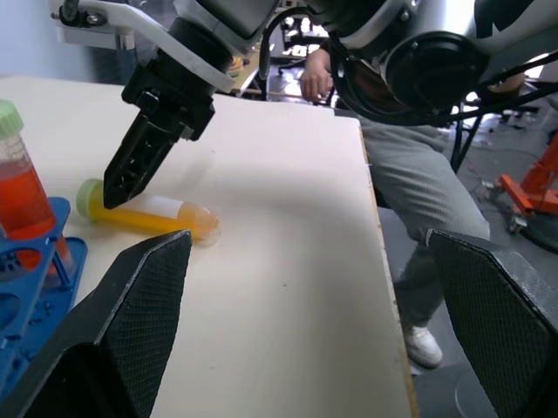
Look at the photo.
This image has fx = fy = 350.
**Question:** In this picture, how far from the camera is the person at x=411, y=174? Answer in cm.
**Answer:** Roughly 85.5cm.

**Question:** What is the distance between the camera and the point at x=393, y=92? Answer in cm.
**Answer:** About 25.0cm from the camera.

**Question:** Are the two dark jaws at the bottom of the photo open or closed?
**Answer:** Open, with a wide gap

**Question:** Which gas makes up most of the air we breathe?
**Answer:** Nitrogen

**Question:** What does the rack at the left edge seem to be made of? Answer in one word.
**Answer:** Plastic

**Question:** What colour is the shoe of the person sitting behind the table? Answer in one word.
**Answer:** White

